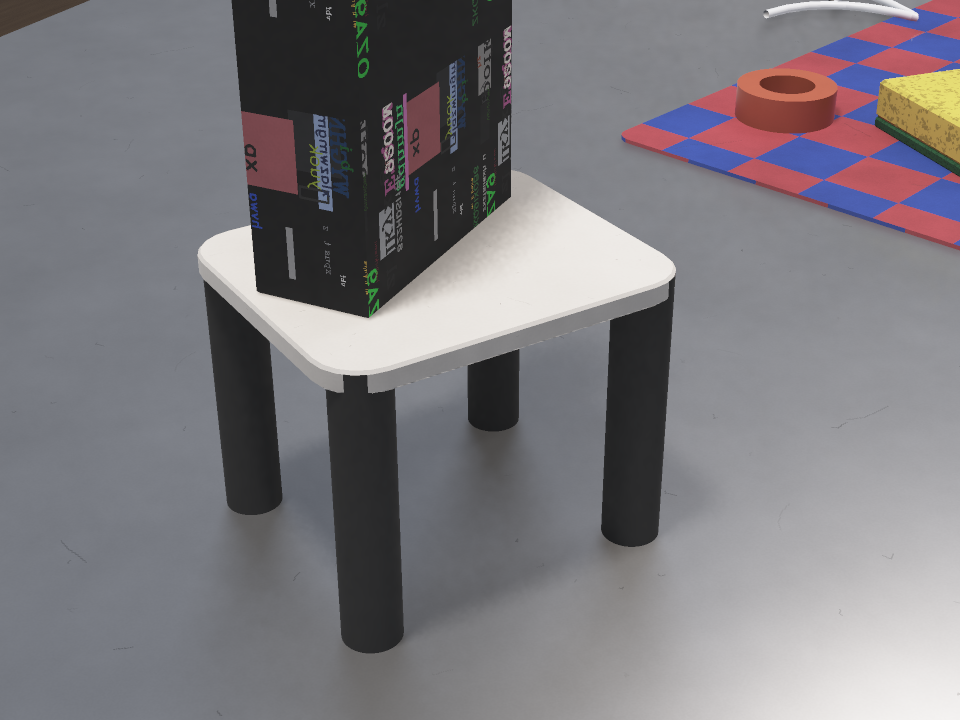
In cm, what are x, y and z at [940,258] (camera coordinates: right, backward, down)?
(22.0, -72.4, -4.8)

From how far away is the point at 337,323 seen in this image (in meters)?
0.45

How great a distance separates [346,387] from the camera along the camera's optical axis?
1.412ft

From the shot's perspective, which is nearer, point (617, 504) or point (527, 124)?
point (617, 504)

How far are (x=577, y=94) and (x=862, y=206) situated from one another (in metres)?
0.22

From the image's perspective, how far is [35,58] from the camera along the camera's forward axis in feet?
3.24

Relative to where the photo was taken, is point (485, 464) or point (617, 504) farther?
point (485, 464)

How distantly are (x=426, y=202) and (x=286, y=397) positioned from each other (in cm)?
16.8

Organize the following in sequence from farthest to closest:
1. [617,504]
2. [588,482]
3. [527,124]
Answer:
[527,124], [588,482], [617,504]

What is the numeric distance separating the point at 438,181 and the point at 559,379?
0.17m

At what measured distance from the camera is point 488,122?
1.646 ft

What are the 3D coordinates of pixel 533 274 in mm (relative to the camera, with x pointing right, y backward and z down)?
(17, -481, -27)

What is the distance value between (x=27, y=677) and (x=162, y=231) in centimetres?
32.8

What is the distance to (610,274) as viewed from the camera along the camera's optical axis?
1.577 feet

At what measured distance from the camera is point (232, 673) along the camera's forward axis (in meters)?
0.47

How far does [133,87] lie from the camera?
0.94 metres

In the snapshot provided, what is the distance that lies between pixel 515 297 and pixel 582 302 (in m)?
0.02

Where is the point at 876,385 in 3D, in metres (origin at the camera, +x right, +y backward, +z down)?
(0.162, -0.621, 0.010)

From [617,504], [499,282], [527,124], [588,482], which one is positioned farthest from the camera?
[527,124]

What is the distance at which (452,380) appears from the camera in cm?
62.6

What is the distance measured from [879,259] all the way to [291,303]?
1.181 ft

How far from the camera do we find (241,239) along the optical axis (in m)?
0.51

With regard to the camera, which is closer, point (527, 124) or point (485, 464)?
point (485, 464)
